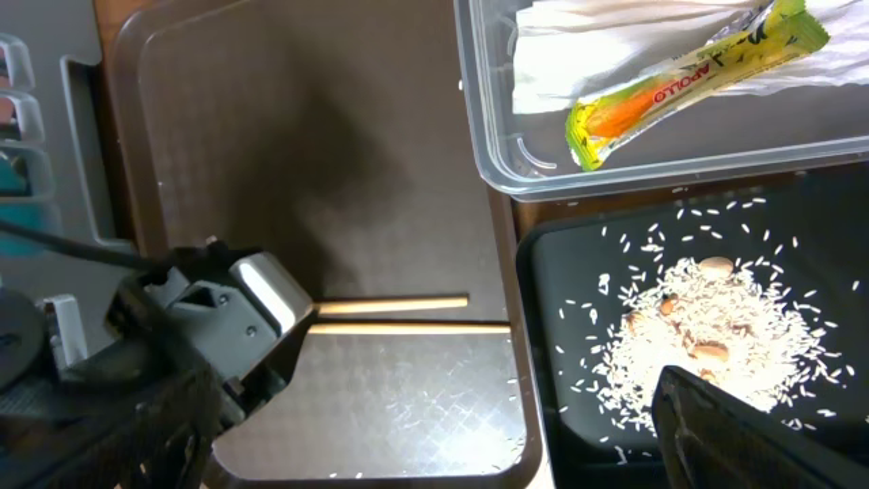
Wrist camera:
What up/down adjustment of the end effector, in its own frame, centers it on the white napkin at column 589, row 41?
Up: 0.072 meters.
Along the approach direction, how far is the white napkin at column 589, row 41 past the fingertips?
About 0.211 meters.
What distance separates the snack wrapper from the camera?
About 0.225 meters.
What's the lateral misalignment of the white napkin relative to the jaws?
Right: 0.092 meters.
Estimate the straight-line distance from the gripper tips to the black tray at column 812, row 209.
About 0.280 meters.
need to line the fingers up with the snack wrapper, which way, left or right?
Right.
